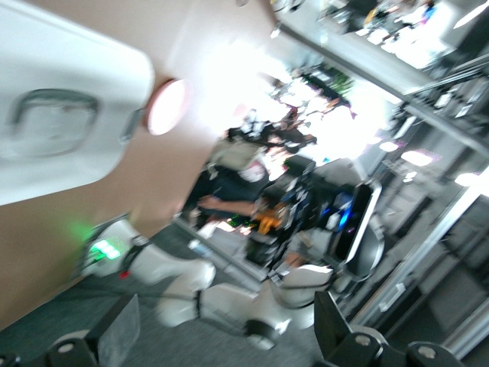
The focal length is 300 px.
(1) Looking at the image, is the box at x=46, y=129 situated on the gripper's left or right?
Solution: left
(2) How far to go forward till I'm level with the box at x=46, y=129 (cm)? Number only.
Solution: 21.9
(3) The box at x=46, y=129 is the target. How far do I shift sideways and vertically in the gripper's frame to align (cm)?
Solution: left by 24.5, then up by 11.6
